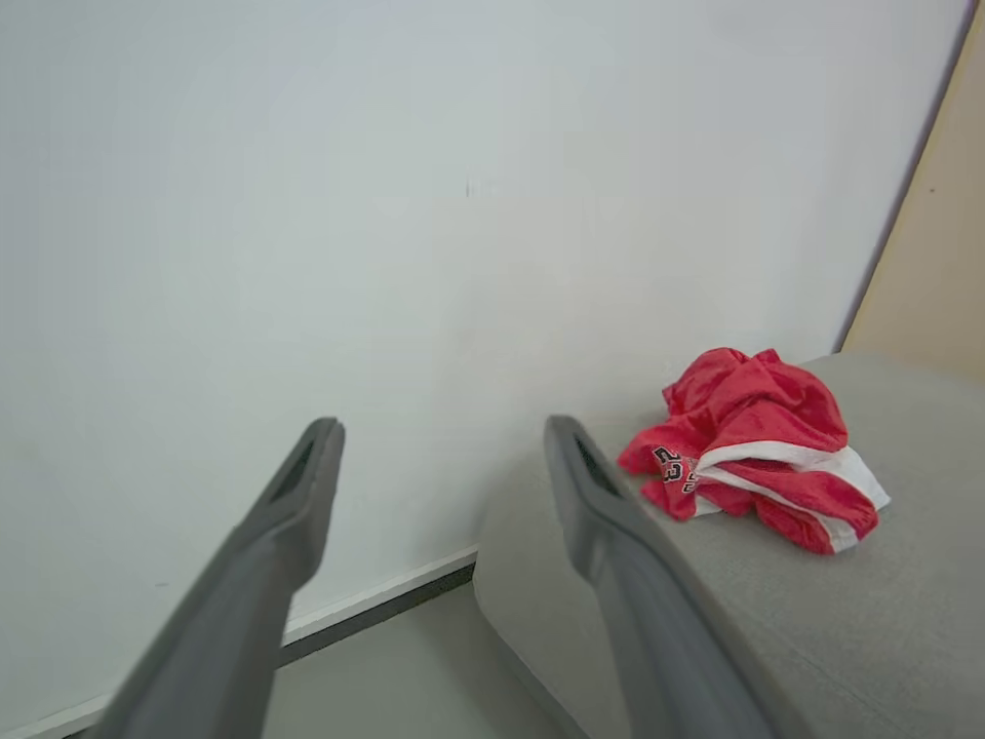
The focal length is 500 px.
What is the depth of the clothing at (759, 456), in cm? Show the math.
Actual size ≈ 23.4 cm
Endpoints: (663, 392), (870, 531)
Size in pixels = √((870 - 663)² + (531 - 392)²) = 249 px
Depth = focal length × actual size / size in pixels = 500 × 23.4 / 249 = 47.0 cm
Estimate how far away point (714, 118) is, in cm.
73.3
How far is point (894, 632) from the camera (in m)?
0.36
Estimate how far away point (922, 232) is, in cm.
101.1
